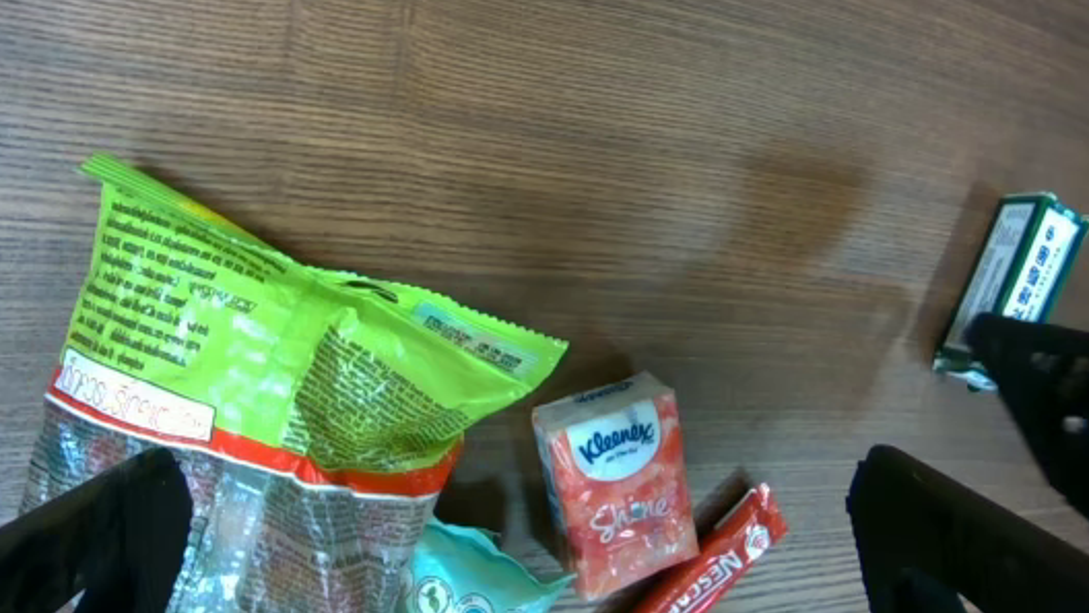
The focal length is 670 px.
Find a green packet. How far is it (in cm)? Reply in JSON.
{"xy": [295, 368], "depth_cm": 18.3}
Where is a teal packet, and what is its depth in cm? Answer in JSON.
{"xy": [465, 583], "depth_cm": 23.0}
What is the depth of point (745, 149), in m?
0.287
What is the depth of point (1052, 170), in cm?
36.7
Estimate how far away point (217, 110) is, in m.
0.210
